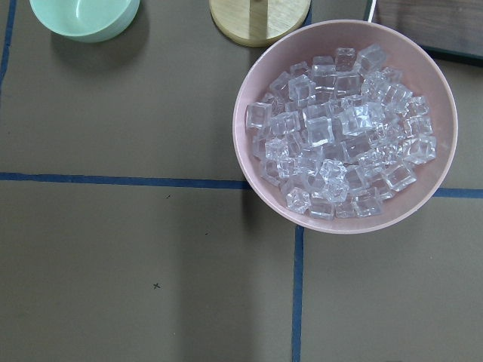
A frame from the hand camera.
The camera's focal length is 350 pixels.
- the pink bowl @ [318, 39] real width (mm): 205
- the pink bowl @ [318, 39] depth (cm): 35.1
